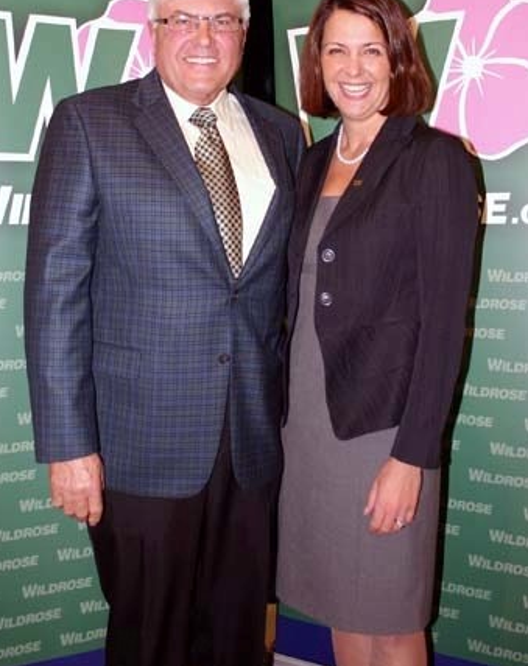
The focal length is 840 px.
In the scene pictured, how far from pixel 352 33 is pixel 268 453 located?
0.87m

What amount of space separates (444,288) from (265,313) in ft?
1.23

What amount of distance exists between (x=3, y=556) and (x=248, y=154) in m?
1.25

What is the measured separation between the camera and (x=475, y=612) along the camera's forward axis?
7.64 ft

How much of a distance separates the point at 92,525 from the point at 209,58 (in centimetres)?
97

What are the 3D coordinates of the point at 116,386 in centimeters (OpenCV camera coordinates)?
(-29, 11, 166)

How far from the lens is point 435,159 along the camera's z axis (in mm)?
1554

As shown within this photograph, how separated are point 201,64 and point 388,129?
0.39 metres

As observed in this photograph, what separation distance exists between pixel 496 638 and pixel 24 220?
1661 millimetres

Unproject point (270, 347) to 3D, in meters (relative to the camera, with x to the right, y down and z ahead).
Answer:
(0.01, 0.03, 1.74)

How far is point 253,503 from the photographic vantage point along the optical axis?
1804mm

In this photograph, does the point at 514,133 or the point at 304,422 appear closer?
the point at 304,422

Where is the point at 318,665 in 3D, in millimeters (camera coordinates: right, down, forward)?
(163, 993, 2569)

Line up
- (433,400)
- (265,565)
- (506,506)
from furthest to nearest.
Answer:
(506,506), (265,565), (433,400)

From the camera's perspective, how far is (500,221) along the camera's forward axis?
212 centimetres

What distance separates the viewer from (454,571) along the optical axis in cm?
235

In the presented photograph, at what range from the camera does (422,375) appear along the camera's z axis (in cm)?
155

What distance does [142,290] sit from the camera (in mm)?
1614

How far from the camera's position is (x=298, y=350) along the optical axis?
1738mm

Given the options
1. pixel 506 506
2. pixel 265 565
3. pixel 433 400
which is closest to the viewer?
pixel 433 400

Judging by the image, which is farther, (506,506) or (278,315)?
(506,506)

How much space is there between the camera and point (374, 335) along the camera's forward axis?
5.22 feet

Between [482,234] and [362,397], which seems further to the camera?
[482,234]
